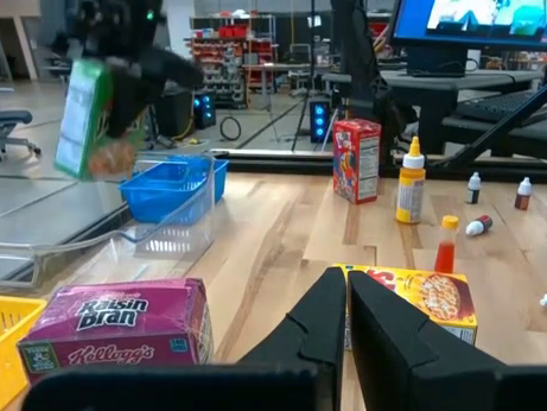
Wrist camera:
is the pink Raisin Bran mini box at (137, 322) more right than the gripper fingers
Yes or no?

no

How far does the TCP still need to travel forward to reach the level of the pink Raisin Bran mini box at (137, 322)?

About 5 cm along the axis.

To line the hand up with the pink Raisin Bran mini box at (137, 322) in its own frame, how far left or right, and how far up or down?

Move the gripper 9 cm left and 5 cm down.

